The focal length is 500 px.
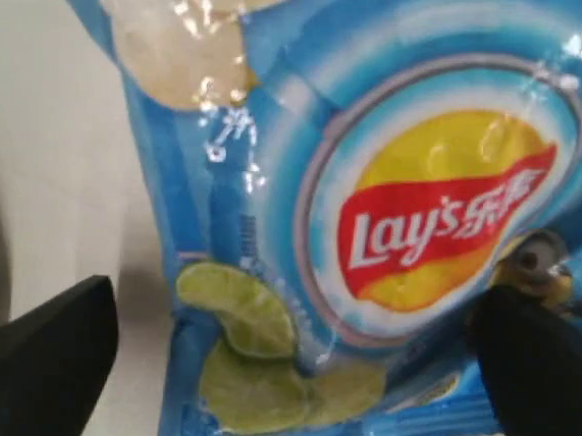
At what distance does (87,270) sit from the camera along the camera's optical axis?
0.439ft

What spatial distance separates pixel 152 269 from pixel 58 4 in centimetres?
7.2

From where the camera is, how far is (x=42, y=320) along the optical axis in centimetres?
9.3

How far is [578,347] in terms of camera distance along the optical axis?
0.090 metres

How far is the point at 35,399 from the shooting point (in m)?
0.088

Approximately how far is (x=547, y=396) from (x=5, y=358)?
9.3 centimetres

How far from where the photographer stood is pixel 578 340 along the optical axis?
3.65 inches

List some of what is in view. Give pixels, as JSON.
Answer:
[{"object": "chip bag", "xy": [389, 171]}]

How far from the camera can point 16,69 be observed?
12.7cm

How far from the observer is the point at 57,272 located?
0.133 m

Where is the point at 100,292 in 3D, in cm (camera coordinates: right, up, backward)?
(-4.1, -1.6, -11.1)

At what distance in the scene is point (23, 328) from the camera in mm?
90

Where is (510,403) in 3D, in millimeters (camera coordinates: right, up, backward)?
(45, -38, -108)

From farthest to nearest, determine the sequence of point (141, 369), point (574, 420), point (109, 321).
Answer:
point (141, 369) → point (109, 321) → point (574, 420)

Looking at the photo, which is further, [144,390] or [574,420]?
[144,390]

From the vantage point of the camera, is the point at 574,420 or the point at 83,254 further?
the point at 83,254

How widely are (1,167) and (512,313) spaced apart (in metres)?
0.127

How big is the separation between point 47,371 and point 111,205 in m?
0.051
